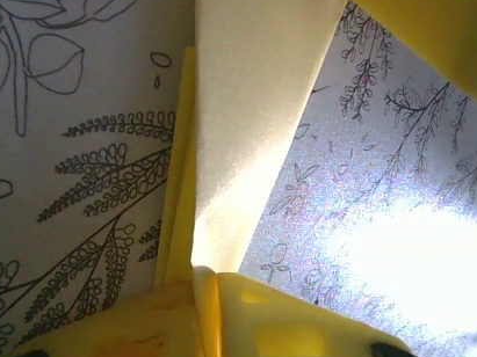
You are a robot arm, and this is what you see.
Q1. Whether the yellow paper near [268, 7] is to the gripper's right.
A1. yes

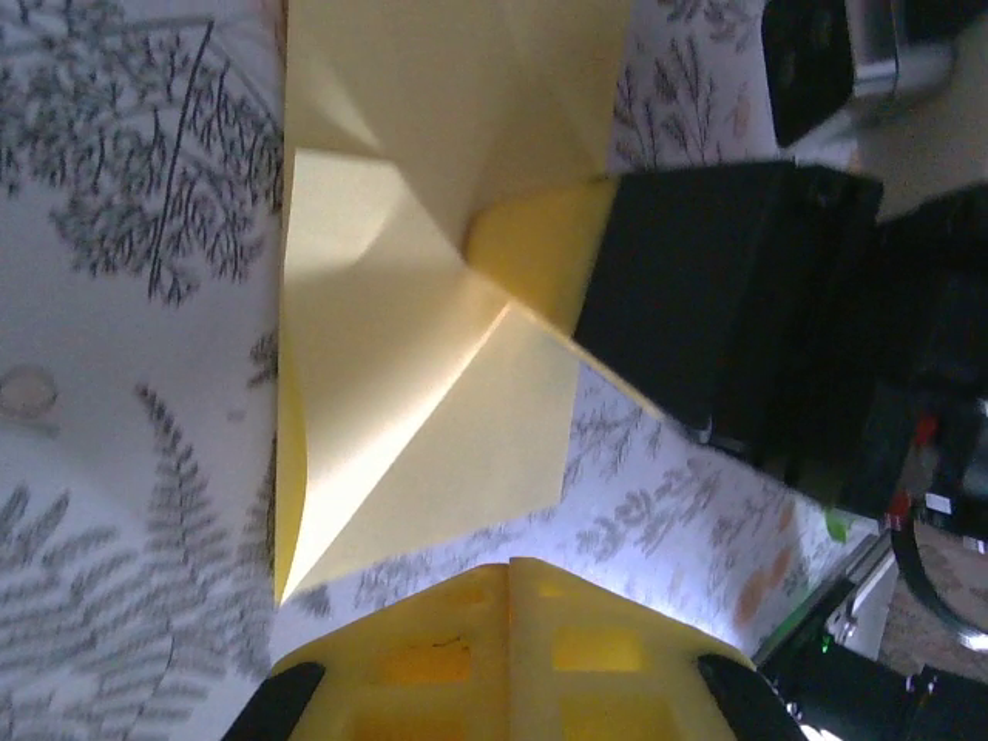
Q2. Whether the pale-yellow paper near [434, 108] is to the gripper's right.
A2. no

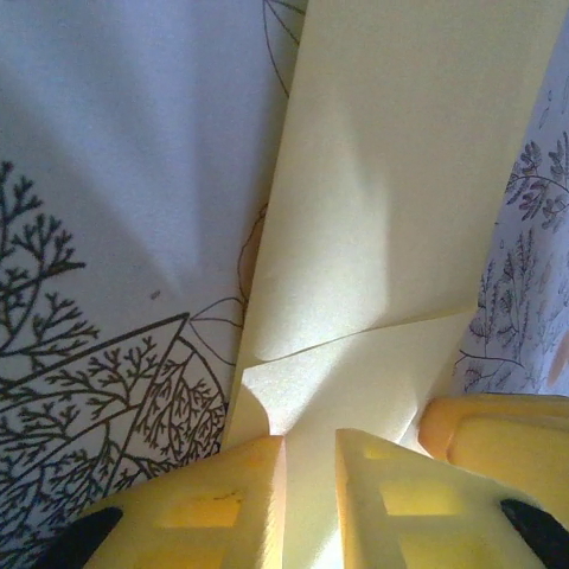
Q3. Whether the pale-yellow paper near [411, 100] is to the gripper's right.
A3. yes

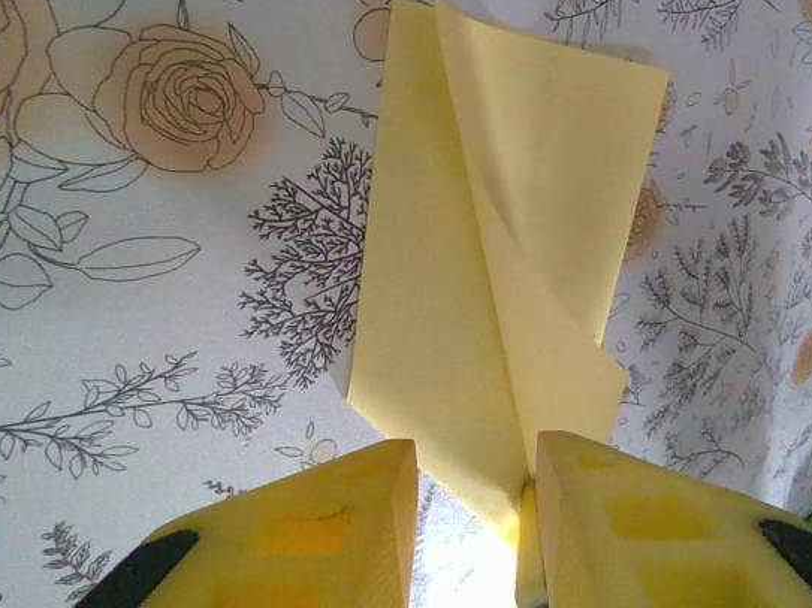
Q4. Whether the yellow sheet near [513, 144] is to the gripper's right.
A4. yes

